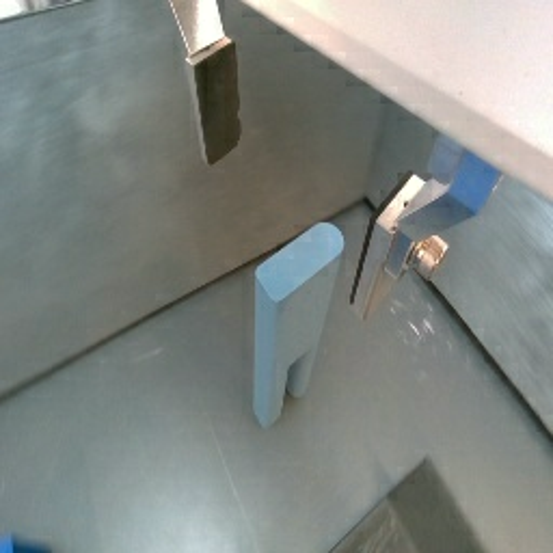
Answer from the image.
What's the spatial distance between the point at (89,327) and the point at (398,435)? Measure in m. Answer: 0.283 m
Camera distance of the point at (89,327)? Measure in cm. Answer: 30.4 cm
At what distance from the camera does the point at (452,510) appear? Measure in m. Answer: 0.232 m
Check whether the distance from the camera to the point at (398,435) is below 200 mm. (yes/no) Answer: no
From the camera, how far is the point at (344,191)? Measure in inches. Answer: 15.6 in
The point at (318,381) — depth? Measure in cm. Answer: 30.8 cm
